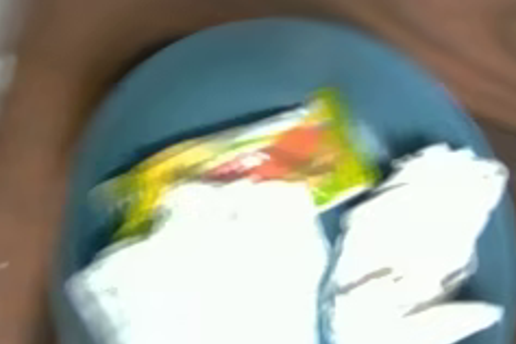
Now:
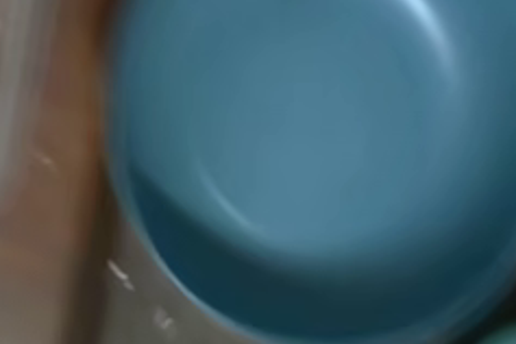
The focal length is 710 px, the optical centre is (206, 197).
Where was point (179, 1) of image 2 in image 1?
[141, 127]
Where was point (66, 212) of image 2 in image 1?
[11, 325]
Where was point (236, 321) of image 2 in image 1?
out of view
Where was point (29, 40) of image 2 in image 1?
out of view
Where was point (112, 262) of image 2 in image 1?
out of view
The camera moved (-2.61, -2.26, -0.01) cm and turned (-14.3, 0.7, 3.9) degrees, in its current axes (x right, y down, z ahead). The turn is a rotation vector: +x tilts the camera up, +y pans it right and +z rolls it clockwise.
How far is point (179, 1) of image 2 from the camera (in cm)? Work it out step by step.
In image 1: (141, 127)
Lens distortion: small
With the camera's turn undone = (141, 127) rotated by (14.3, -0.7, -3.9) degrees = (117, -55)
Disparity in x = 117 - 179 = -62 px
Pixels from centre = 117 - 206 = -89 px
Depth = (focal length * move right - pixels from centre * move ahead) / disparity = (710 * (-2.61) - (-89) * (-0.01)) / (-62) = (-1853.1 - 0.89) / (-62) = -1853.99 / (-62) = 29.9 cm
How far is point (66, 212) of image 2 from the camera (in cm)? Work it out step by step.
In image 1: (11, 325)
Lens distortion: small
With the camera's turn undone = (11, 325) rotated by (14.3, -0.7, -3.9) degrees = (8, 160)
Disparity in x = 8 - 66 = -58 px
Pixels from centre = 8 - 206 = -198 px
Depth = (focal length * move right - pixels from centre * move ahead) / disparity = (710 * (-2.61) - (-198) * (-0.01)) / (-58) = (-1853.1 - 1.98) / (-58) = -1855.08 / (-58) = 32.0 cm
